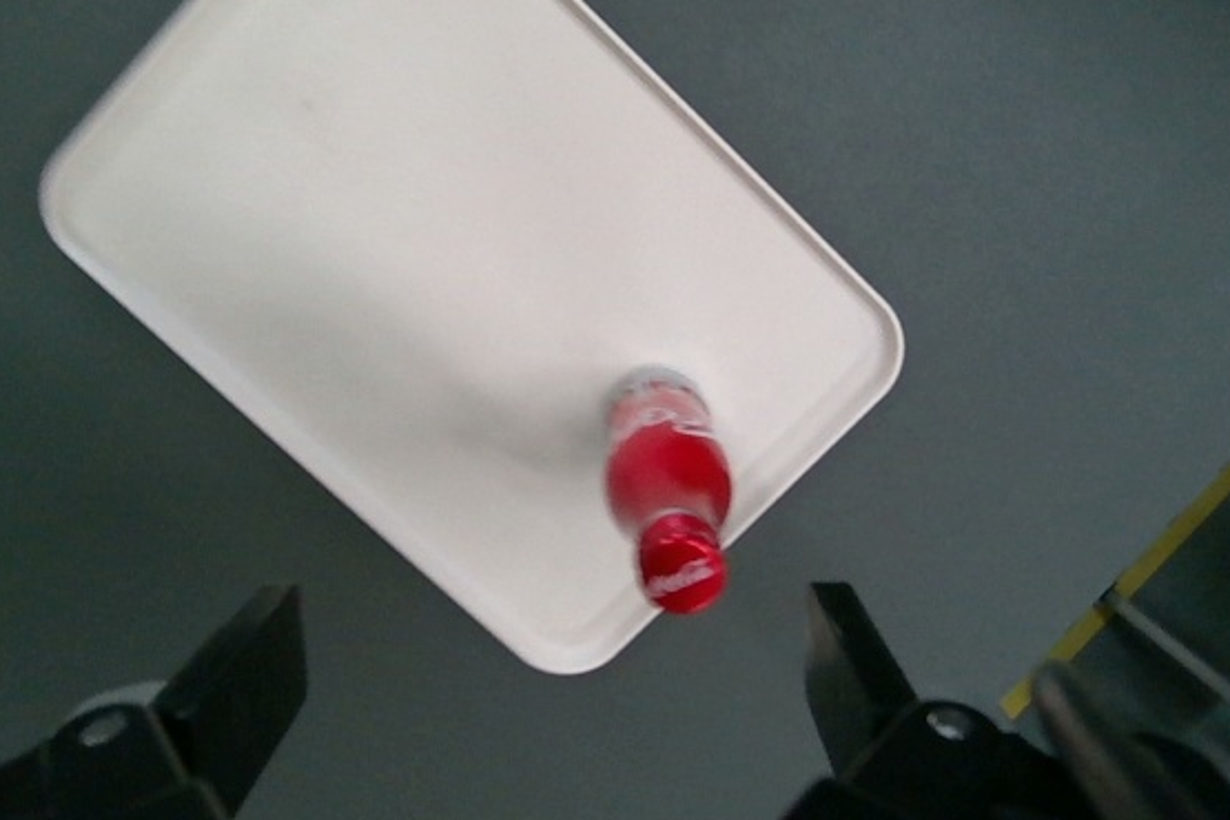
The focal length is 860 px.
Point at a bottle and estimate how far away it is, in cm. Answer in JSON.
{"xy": [665, 475], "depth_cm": 30.0}
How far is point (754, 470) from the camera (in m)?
0.432
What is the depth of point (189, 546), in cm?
43.7
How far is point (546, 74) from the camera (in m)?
0.404
